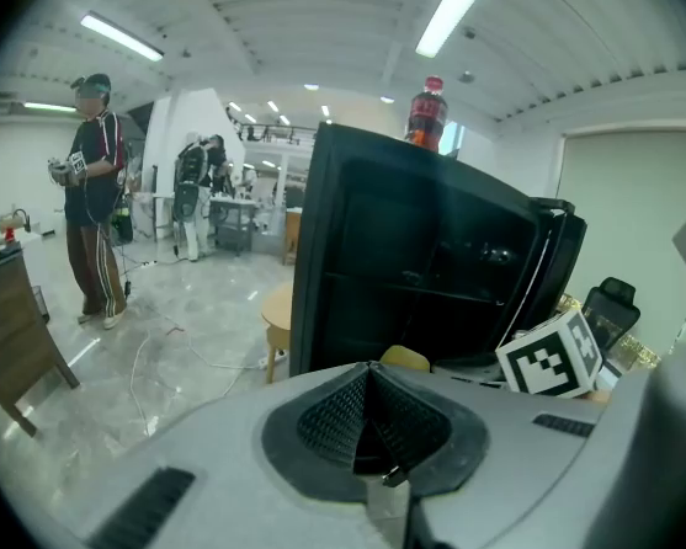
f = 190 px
Along the camera's viewing axis, the point at (500,138) is 1.8 m out.
Along the camera's viewing axis, the point at (425,182) is 0.2 m out.
Relative to the camera, the point at (416,120) sits at a depth of 0.2 m.
From the viewpoint of this photo, the point at (488,127) is 1.8 m away.
The z-distance from the camera to the point at (191,225) is 2.0 m.
Measured point to point, the point at (500,138) and the point at (191,225) are 4.4 m apart.
The point at (213,346) has a depth from the camera of 1.1 m.
